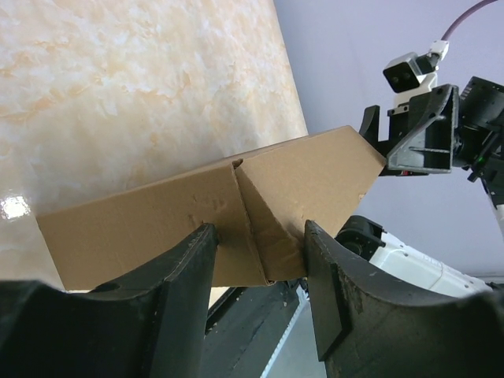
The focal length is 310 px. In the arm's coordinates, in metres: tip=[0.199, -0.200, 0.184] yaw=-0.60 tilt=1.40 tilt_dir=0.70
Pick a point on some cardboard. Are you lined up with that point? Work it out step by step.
Cardboard: pixel (260, 194)
Spot straight below the gripper: (257, 229)
Error right in the picture ≈ -0.015 m
Error up in the picture ≈ 0.011 m
Picture right, in the arm's axes = (cos(yaw), sin(yaw)) = (cos(-0.60), sin(-0.60)) = (0.825, -0.565)
Picture up, in the arm's axes = (-sin(yaw), cos(yaw)) = (0.565, 0.825)
Move = error right × picture right + error up × picture up = -0.015 × (0.825, -0.565) + 0.011 × (0.565, 0.825) = (-0.006, 0.018) m
Goal = tip + move = (0.199, -0.200) + (-0.006, 0.018) = (0.193, -0.182) m
Distance to move = √((-0.006)² + 0.018²) = 0.019 m
Lined up (within 0.02 m)? 0.019 < 0.02, so yes
